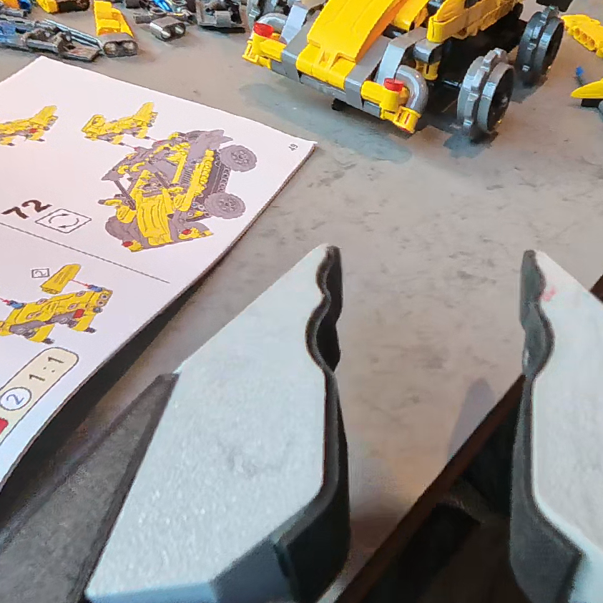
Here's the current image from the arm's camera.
Depth-wise, the point at (x=541, y=220) exceeds the point at (x=339, y=488) by 14.6 centimetres.
Depth comparison of the point at (x=303, y=423) and the point at (x=83, y=287): the farther is the point at (x=83, y=287).
The direct distance between the point at (x=140, y=184) and the point at (x=83, y=287) works out to 6.0 centimetres.
Along the camera's viewing axis, the point at (x=140, y=184) is 22.8 centimetres out.
In this image, the depth of the point at (x=597, y=16) is roughly 38.8 centimetres.
Looking through the camera, the point at (x=310, y=576) is about 7.4 centimetres away.
